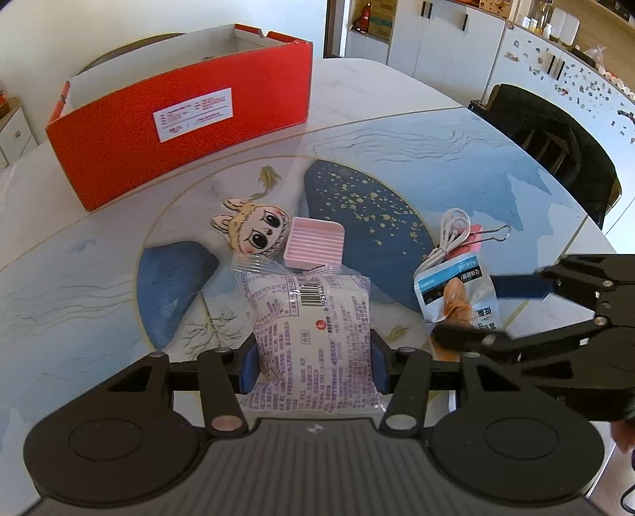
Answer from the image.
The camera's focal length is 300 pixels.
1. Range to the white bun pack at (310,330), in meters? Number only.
0.127
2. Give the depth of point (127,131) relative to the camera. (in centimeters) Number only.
21.1
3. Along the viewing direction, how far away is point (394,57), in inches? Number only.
80.9
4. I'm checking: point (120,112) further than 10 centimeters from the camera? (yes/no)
Yes.
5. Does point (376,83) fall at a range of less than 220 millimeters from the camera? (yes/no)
No.
